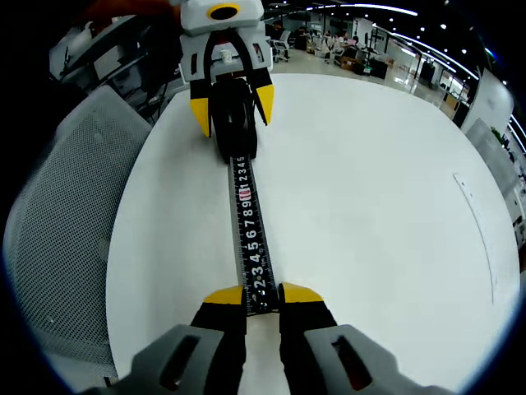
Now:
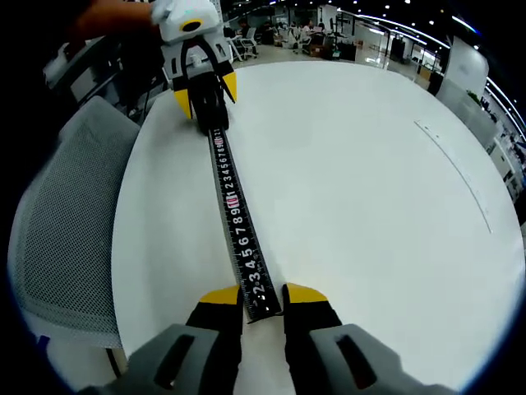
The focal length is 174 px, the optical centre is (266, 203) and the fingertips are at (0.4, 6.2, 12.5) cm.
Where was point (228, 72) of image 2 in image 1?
[264, 83]
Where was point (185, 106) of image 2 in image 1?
[202, 119]
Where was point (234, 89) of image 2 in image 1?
[269, 108]
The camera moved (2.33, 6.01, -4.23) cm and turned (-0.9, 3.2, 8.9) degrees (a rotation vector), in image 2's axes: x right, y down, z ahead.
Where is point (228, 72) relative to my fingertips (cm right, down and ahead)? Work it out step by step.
Match in image 1: (264, 83)
Lens distortion: too large to triangulate
Depth by eye ≈ 19.5 cm
Right of the camera ≈ -5.6 cm
Down from the camera ≈ -19.2 cm
Offset = (right, down, depth) − fingertips = (-5.6, -19.2, 19.5) − (0.4, 6.2, 12.5) = (-6.0, -25.4, 7.0) cm
Would the fingertips close on that exact spot? no
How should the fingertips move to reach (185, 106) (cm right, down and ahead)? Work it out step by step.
Match in image 1: (202, 119)
Lens distortion: too large to triangulate
Depth by eye ≈ 20.3 cm
Right of the camera ≈ -11.7 cm
Down from the camera ≈ -14.1 cm
Offset = (right, down, depth) − fingertips = (-11.7, -14.1, 20.3) − (0.4, 6.2, 12.5) = (-12.1, -20.3, 7.8) cm
Would the fingertips close on that exact spot? no
